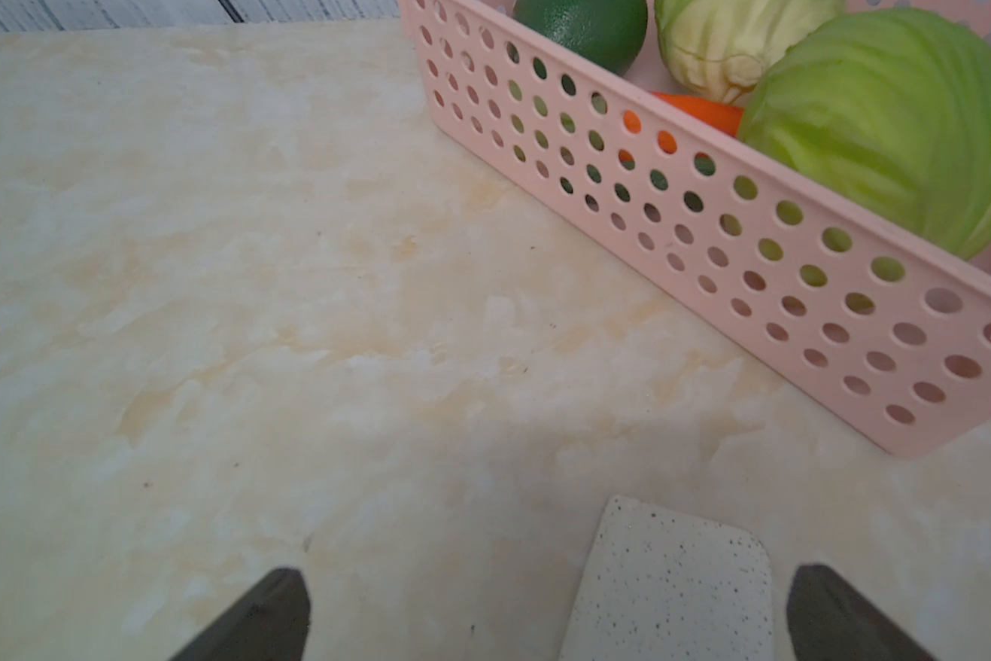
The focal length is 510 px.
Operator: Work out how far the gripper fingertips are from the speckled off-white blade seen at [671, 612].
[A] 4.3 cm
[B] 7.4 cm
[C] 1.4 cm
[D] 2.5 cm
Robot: B
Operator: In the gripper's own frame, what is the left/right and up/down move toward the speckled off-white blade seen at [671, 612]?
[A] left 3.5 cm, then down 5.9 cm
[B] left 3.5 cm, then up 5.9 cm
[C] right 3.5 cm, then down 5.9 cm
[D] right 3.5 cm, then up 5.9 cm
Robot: C
